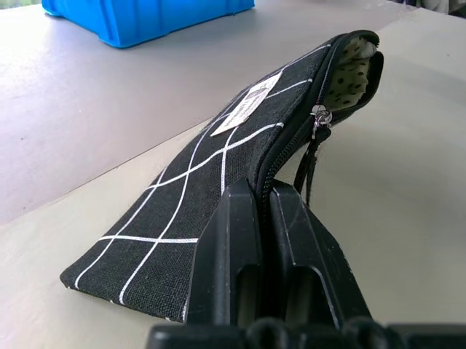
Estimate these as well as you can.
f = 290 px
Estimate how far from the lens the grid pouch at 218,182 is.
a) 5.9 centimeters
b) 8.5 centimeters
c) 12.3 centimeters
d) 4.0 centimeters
c
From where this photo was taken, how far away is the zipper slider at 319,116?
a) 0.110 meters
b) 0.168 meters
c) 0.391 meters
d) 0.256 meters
a
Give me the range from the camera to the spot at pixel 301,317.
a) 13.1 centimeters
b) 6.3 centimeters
b
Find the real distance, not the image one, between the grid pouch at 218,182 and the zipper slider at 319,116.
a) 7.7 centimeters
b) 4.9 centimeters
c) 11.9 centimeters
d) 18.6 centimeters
b
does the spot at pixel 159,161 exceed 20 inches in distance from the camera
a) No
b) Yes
a
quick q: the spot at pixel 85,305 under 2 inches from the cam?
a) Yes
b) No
b
